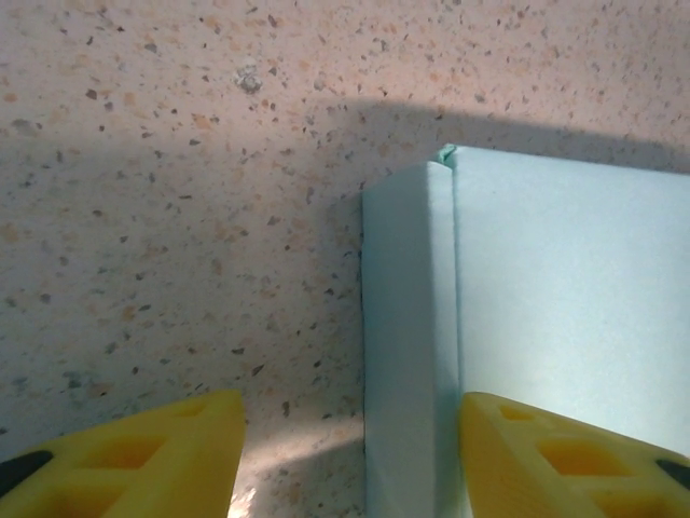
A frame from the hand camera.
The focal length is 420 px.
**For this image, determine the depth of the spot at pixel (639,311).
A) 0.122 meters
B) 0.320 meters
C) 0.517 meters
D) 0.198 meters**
A

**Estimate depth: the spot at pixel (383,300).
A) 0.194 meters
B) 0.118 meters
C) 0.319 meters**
B

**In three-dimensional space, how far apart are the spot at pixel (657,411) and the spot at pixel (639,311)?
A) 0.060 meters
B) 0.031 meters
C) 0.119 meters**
B

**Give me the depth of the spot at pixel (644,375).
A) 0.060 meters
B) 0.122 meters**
B

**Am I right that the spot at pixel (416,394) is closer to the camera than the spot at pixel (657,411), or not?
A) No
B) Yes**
B

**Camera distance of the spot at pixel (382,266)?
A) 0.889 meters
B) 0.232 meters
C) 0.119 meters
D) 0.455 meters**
C

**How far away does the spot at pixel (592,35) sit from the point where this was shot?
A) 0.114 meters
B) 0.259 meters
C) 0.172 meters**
C

